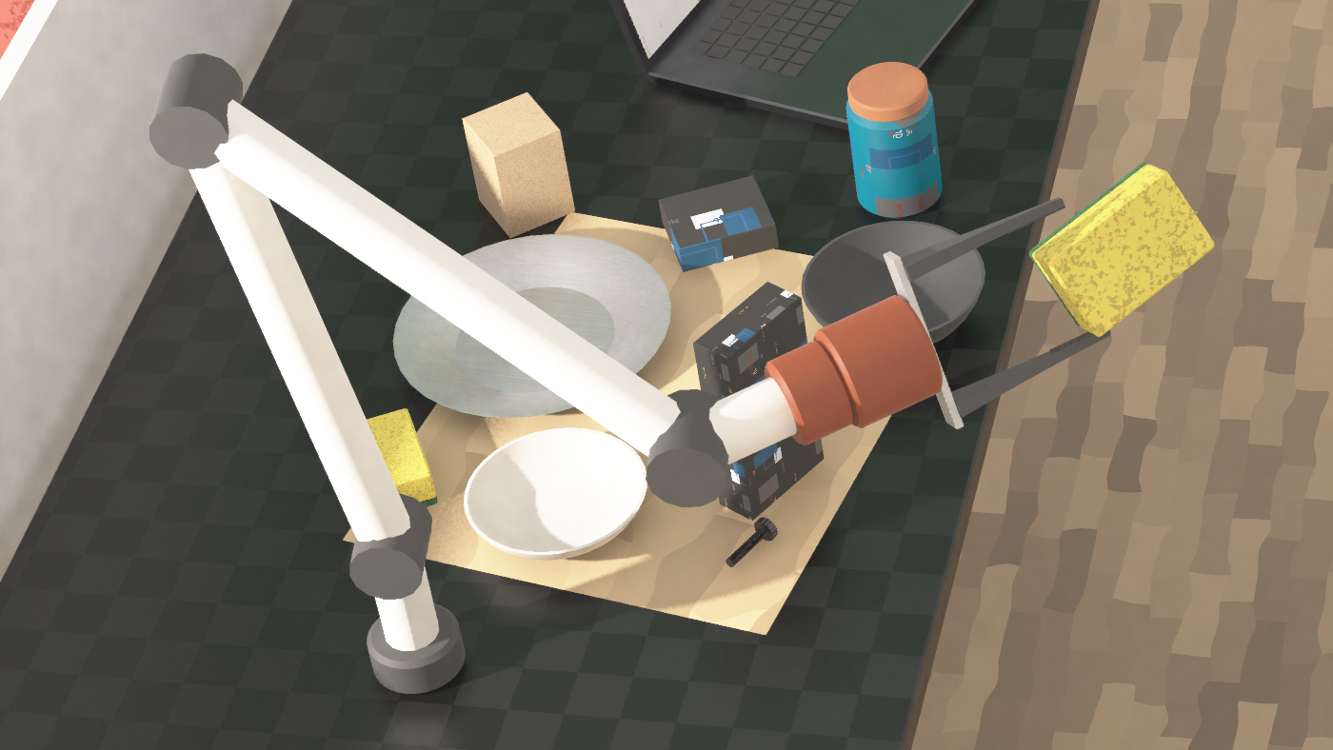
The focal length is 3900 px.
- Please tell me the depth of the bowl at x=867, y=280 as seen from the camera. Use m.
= 3.25
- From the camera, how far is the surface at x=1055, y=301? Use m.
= 4.42
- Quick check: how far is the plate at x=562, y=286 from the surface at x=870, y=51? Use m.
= 0.39
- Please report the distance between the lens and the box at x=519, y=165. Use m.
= 3.33
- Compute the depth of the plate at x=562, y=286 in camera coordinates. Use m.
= 3.31
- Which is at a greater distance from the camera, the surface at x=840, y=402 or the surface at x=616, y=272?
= surface at x=616, y=272
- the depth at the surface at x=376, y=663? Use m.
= 2.96
